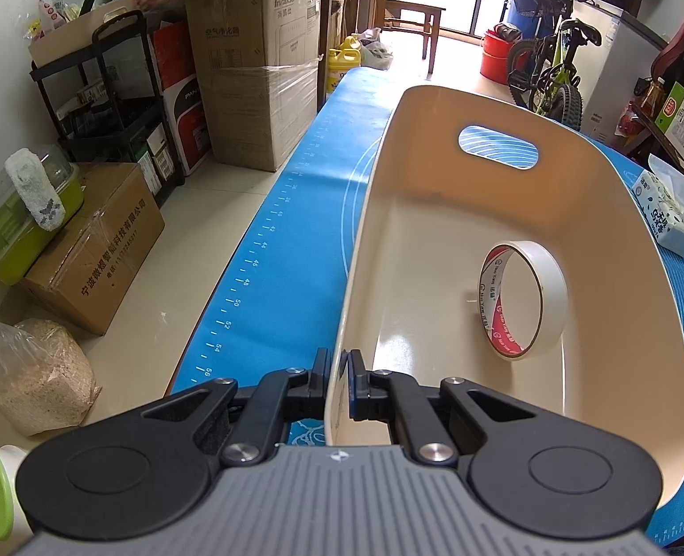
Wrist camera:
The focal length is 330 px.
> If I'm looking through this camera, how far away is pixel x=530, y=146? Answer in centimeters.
From the lens, pixel x=530, y=146 is about 40cm away.
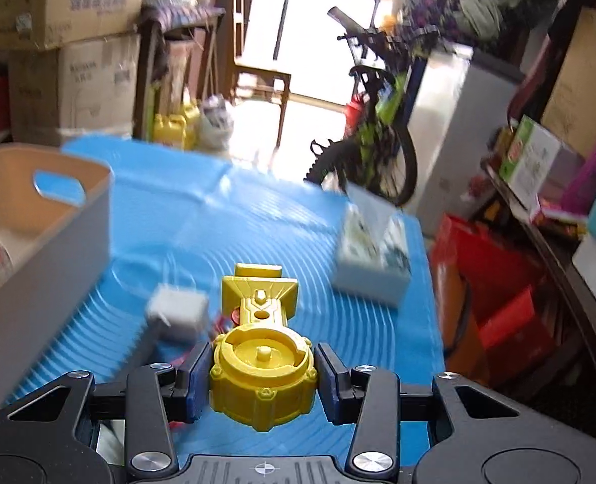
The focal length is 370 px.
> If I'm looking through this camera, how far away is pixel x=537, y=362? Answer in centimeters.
From the lens, pixel x=537, y=362 is about 70cm away.
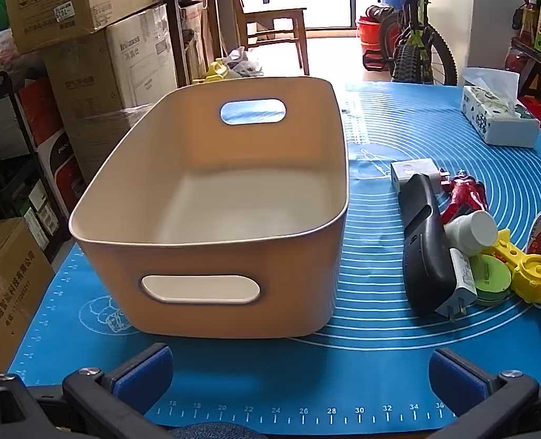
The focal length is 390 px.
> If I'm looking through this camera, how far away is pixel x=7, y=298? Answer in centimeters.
From the lens, pixel x=7, y=298 is about 81cm away.
